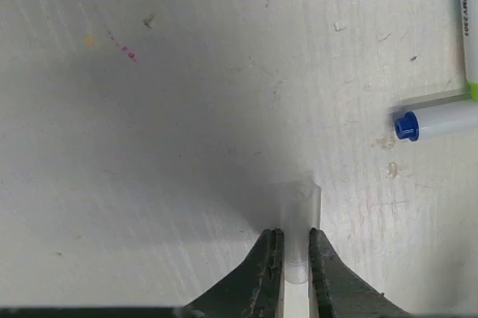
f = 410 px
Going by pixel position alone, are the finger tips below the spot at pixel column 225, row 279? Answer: No
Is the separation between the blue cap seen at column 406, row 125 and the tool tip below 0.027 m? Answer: No
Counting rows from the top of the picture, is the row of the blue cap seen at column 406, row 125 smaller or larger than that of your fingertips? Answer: Smaller
